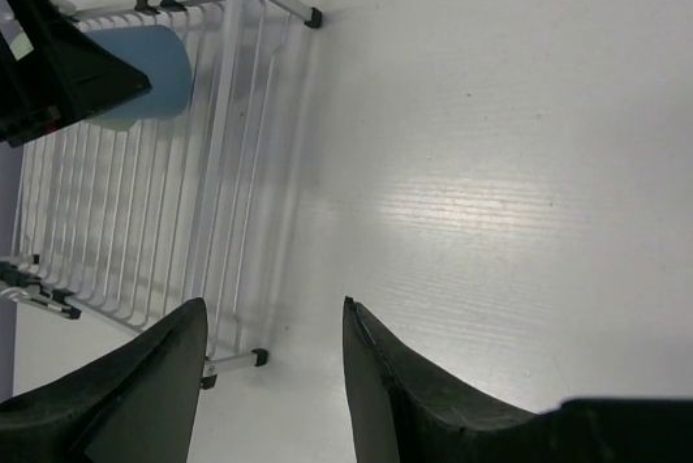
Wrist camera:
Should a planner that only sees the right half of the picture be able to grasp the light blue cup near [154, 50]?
no
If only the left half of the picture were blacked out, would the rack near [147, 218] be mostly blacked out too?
yes
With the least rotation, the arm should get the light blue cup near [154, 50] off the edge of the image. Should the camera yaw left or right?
right
